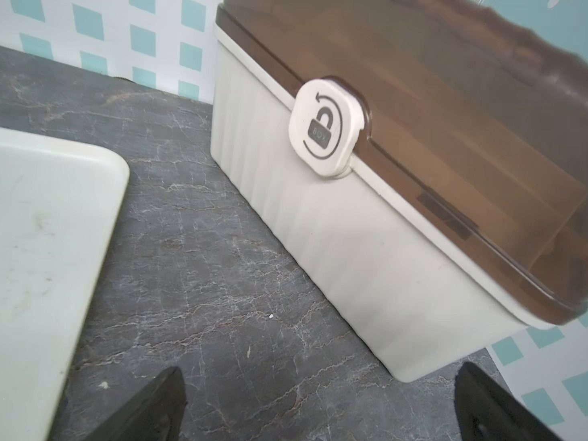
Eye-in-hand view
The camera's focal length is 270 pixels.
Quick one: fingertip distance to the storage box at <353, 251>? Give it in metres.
Around 0.116 metres.

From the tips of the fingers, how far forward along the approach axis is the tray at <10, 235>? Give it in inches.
Around 4.1 inches.

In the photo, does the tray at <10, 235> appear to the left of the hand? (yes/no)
Yes.

